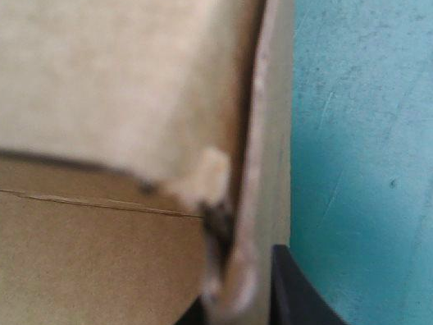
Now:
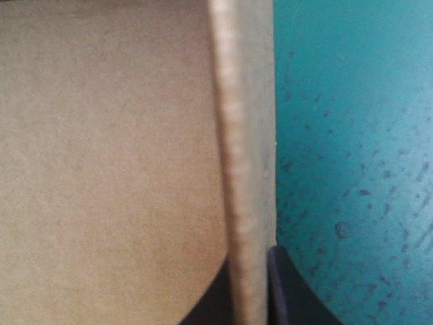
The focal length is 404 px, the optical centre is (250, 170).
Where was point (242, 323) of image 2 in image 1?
on the gripper
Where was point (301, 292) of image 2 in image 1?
on the gripper
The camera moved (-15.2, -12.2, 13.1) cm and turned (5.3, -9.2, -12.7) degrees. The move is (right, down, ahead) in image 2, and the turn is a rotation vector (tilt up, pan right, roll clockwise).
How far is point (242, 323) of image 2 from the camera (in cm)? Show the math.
Match in image 1: it moves with the camera, so can't triangulate
Estimated depth ~ 8.1 cm
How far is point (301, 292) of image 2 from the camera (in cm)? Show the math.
Match in image 1: it moves with the camera, so can't triangulate
Estimated depth ~ 9.1 cm
